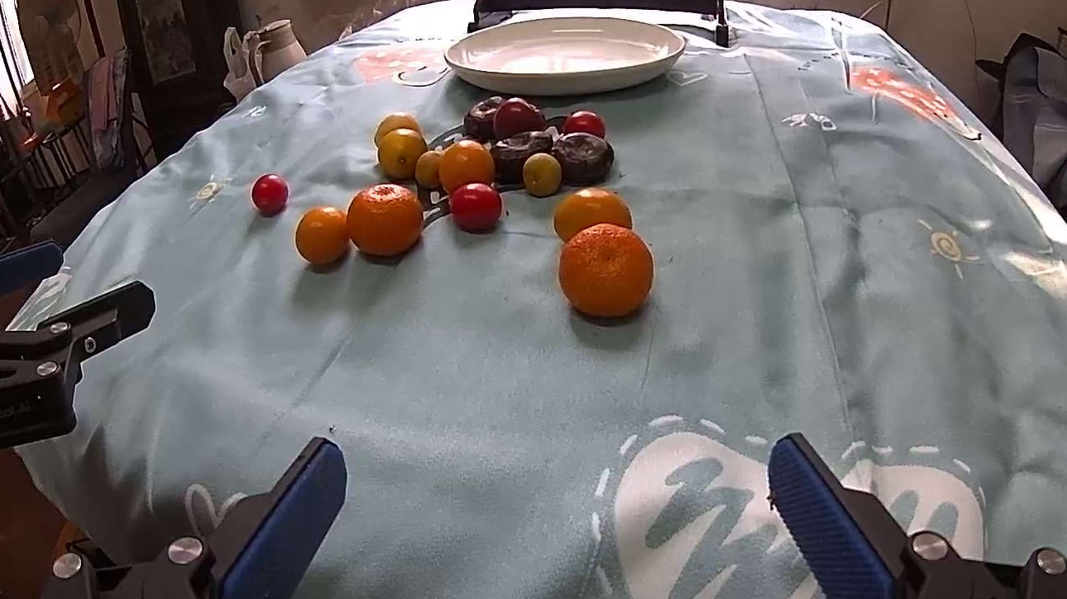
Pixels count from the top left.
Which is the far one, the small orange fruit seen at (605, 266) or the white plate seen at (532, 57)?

The white plate

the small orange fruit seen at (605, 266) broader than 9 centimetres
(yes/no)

No

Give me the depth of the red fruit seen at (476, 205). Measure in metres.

0.30 metres

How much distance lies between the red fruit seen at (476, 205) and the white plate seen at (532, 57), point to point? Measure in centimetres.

33 centimetres

